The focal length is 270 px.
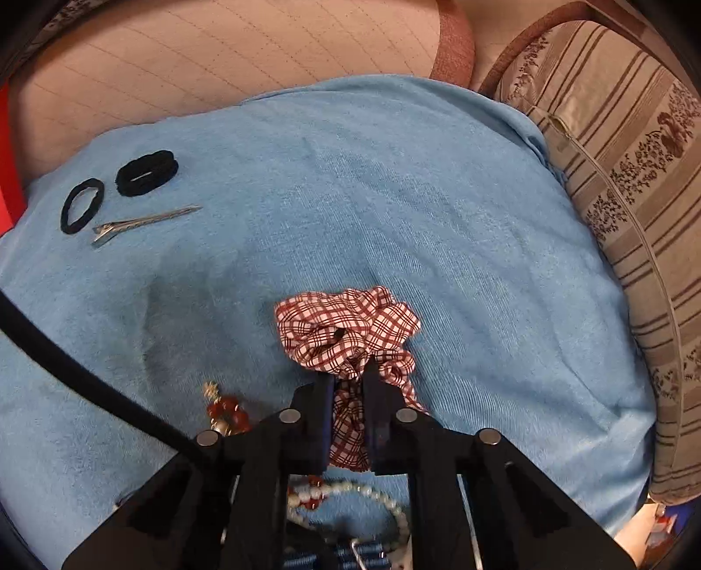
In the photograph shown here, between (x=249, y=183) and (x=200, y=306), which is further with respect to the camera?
(x=249, y=183)

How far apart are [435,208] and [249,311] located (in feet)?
0.470

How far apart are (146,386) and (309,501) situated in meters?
0.099

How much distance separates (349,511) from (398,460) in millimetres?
71

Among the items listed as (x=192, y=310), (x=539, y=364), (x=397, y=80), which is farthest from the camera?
(x=397, y=80)

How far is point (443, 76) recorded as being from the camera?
0.276 meters

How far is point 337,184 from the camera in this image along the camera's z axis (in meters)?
0.174

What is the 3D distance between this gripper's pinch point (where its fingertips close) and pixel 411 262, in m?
0.071

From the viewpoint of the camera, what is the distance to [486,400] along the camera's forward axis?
13.3cm

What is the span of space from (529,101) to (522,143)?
89 mm

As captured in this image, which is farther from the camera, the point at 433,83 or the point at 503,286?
the point at 433,83

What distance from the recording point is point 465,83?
0.300m

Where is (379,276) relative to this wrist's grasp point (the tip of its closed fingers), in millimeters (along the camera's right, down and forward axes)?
(17, -45, 20)

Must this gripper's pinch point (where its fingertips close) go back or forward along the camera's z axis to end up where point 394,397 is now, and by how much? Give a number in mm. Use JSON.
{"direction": "back", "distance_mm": 41}

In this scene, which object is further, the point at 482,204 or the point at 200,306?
the point at 482,204

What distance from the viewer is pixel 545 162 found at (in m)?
0.282

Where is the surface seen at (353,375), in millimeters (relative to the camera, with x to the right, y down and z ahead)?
(2, 33, 105)

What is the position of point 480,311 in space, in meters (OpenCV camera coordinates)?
(0.083, 0.010, 0.155)

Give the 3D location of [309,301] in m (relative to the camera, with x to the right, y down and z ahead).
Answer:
(-0.017, 0.003, 0.115)

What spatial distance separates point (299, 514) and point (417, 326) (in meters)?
0.111

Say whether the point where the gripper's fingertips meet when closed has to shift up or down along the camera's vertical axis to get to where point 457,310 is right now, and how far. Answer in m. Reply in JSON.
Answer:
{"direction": "up", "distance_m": 0.025}

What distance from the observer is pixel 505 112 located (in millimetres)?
261

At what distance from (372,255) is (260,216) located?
72mm

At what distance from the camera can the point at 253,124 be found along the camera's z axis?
19.6cm

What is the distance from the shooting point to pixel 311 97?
231mm

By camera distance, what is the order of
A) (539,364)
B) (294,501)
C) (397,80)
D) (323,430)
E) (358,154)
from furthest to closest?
(397,80) → (358,154) → (539,364) → (294,501) → (323,430)

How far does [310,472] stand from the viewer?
6.5 centimetres
